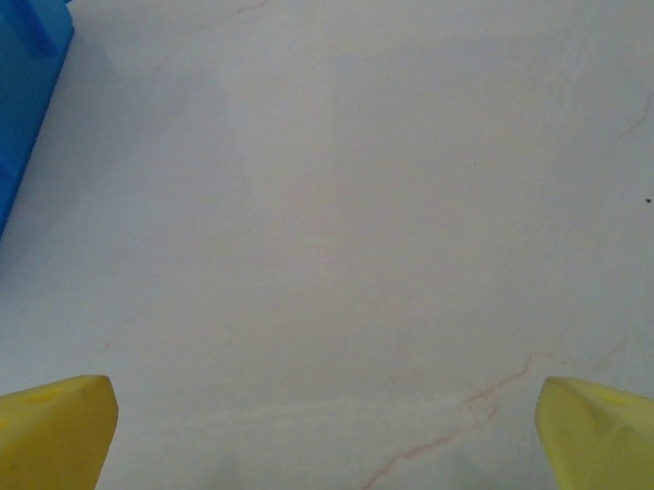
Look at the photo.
How far away does pixel (x=246, y=233) sit from the point where this was shot (cm)? Leave out the unit.

17.9

Pixel (x=502, y=293) is it farther from camera than pixel (x=582, y=138)?

no

Estimate how far pixel (x=119, y=15) lies from pixel (x=385, y=105) in the physical scene. Use cm. Leave out the unit.

20.4

I need to know: is pixel (x=385, y=105) nearer the camera than pixel (x=243, y=250) is?

no

